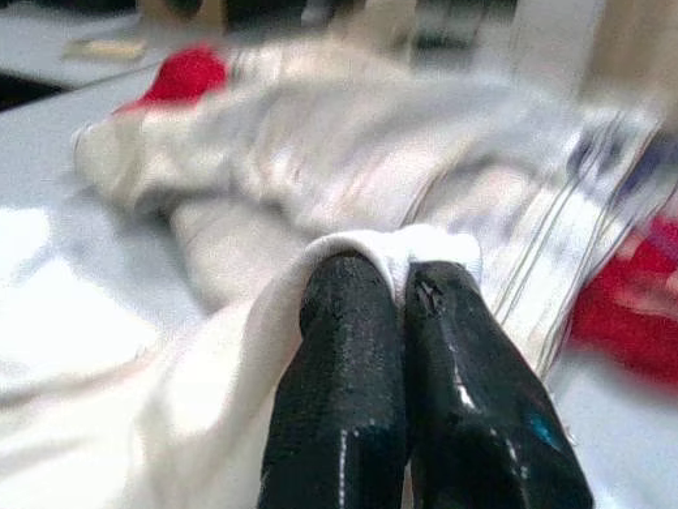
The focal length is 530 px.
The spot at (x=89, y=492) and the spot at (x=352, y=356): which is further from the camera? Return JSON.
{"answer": "spot at (x=89, y=492)"}

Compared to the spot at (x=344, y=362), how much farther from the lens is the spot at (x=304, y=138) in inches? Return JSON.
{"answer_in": 12.2}

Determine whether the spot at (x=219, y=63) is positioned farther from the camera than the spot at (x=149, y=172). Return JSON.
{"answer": true}

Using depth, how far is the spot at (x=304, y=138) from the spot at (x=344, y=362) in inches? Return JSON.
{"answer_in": 12.8}

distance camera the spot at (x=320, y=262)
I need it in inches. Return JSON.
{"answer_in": 3.5}

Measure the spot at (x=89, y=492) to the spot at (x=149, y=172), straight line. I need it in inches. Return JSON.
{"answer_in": 8.1}

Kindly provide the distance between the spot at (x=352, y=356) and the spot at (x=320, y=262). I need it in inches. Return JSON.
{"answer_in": 1.1}

